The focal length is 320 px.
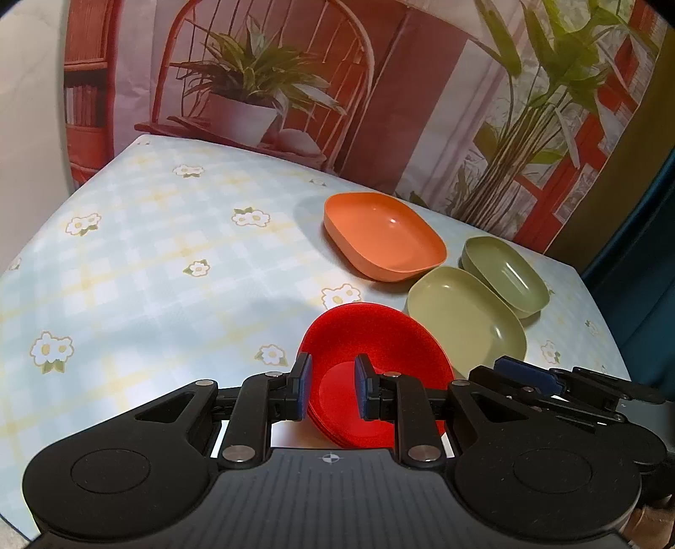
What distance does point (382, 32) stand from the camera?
360 mm

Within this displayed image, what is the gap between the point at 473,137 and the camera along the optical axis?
45.9cm

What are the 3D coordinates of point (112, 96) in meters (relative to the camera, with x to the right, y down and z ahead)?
(-0.449, -0.376, 0.442)

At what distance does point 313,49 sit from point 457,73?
0.755ft

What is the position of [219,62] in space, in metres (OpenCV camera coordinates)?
(-0.189, -0.370, 0.413)

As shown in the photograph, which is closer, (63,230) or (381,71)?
(63,230)

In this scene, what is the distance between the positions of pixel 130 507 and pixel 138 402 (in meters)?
0.17

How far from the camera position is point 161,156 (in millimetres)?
380

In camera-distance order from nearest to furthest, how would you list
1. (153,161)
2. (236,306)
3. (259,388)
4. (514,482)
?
(514,482), (259,388), (236,306), (153,161)

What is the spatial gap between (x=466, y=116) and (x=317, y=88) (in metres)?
0.25

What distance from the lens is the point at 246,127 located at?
0.50 metres

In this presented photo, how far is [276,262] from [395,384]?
8.86 inches

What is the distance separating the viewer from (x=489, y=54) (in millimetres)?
347

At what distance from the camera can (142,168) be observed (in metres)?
0.35

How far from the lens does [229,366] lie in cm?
21.5

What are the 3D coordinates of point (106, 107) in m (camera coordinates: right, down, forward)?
(-0.473, -0.364, 0.455)

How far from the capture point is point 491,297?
1.058 feet

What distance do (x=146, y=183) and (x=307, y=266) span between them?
0.768 feet

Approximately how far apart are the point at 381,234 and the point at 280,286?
6.16 inches

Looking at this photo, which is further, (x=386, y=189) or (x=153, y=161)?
(x=386, y=189)

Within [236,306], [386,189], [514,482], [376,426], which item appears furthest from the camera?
[386,189]

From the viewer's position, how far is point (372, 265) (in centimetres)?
29.9
